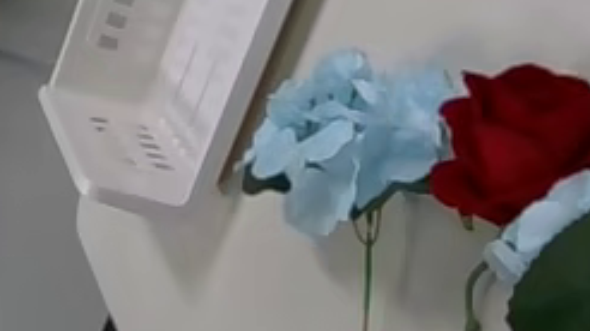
<question>Fingers open to 250 millimetres. Is the blue flower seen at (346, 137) too wide for them?
A) No
B) Yes</question>
<answer>A</answer>
<question>Should the red rose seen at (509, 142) be slid right or left to be centred horizontally, assuming the camera doesn't move?
A) left
B) right</question>
<answer>A</answer>
<question>Which horizontal direction does the blue flower take toward the red rose in this image, right or left?
A) left
B) right</question>
<answer>B</answer>
